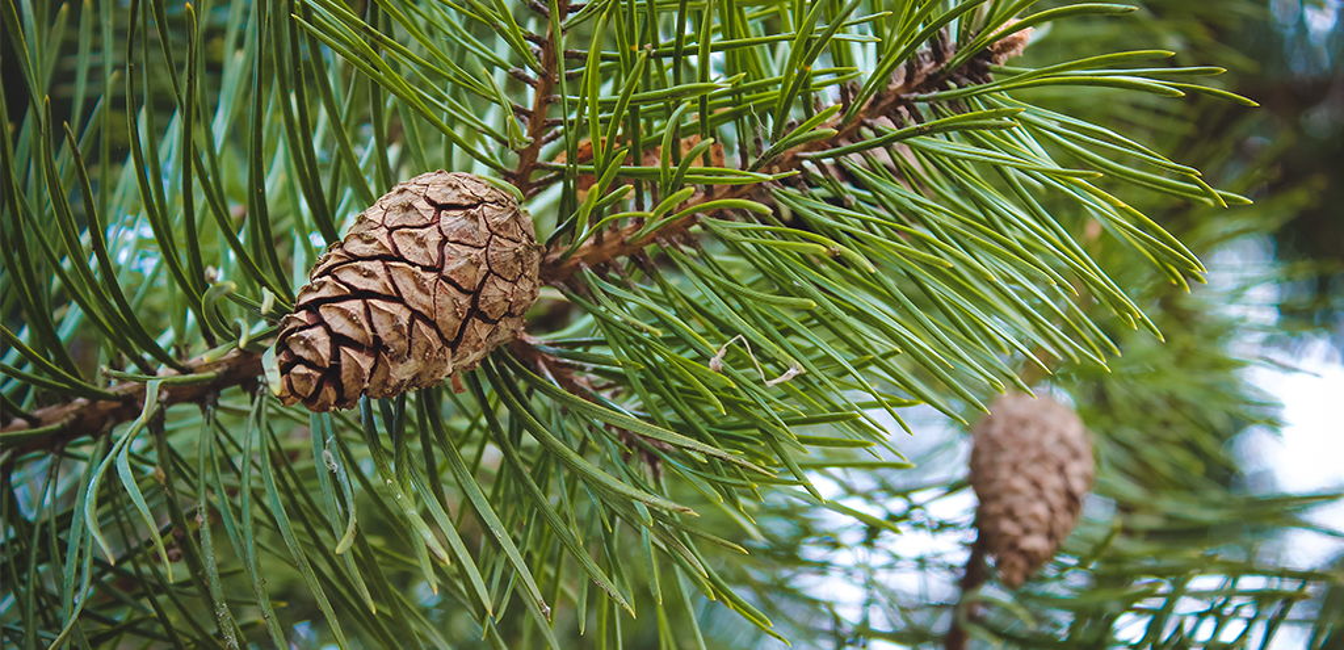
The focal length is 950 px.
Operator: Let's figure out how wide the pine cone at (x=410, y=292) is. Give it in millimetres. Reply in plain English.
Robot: Side to side, the width of the pine cone at (x=410, y=292) is about 28 millimetres.
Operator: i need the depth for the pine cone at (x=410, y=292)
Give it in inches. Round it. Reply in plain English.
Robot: The range from the camera to the pine cone at (x=410, y=292) is 6 inches.
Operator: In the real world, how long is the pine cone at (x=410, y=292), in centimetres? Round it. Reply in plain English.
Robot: Along its longest axis, the pine cone at (x=410, y=292) measures 5 centimetres.
